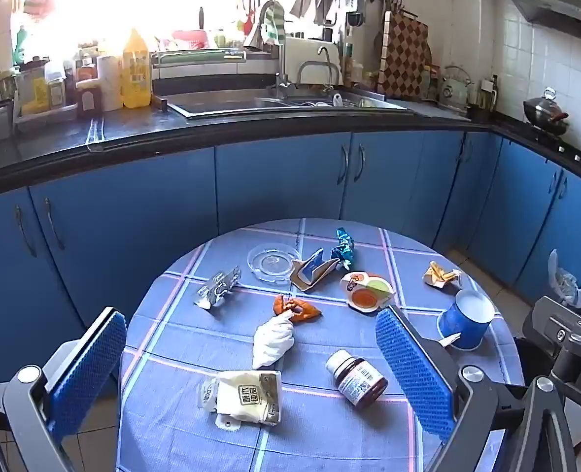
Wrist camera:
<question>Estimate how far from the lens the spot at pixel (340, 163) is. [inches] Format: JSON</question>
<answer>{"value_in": 31}</answer>
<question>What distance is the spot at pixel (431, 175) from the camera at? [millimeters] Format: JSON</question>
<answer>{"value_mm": 1095}</answer>
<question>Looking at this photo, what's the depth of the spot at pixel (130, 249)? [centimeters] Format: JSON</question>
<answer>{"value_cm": 57}</answer>
